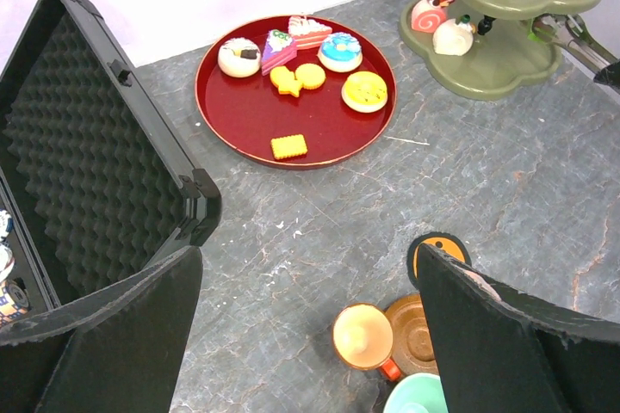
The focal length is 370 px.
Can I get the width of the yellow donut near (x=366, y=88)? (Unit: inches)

About 2.6 inches.

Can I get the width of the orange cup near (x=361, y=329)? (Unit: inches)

About 2.3 inches.

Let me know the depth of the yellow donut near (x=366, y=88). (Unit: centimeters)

About 55.4 centimeters.

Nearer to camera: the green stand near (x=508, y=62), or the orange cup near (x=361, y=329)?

The orange cup.

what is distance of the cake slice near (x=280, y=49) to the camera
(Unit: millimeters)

About 571 millimeters.

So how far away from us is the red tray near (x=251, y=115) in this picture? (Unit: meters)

About 0.552 meters.

